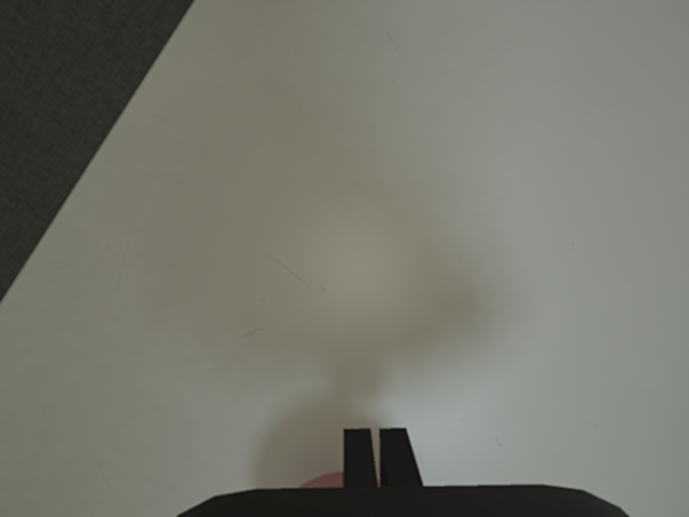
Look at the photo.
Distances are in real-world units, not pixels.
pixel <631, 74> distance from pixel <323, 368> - 15 centimetres
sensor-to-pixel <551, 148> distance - 15 centimetres
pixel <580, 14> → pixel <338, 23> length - 8 centimetres
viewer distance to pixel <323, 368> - 16 centimetres
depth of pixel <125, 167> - 16 centimetres
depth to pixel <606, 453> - 16 centimetres
